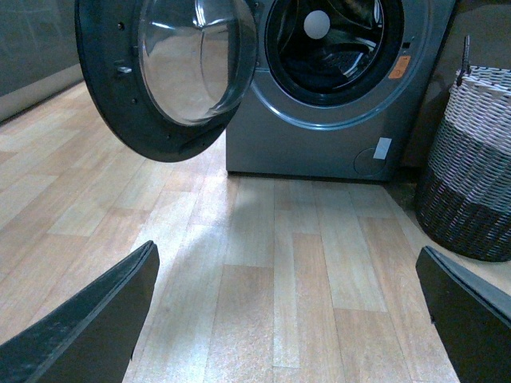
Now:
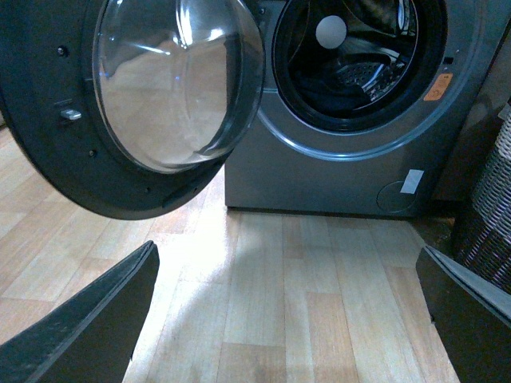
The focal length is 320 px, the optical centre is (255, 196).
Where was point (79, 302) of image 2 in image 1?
on the gripper
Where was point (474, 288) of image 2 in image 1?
on the gripper
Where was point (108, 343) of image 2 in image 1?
on the gripper
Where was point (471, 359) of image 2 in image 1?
on the gripper
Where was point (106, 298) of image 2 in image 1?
on the gripper
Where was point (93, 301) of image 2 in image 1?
on the gripper
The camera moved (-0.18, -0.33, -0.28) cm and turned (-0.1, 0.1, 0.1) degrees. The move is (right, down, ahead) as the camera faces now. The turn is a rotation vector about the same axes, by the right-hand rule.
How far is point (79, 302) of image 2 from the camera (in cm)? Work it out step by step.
In image 1: it moves with the camera, so can't triangulate
Estimated depth ≈ 7.2 cm
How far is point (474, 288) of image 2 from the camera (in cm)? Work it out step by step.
In image 1: it moves with the camera, so can't triangulate
Estimated depth ≈ 7.8 cm
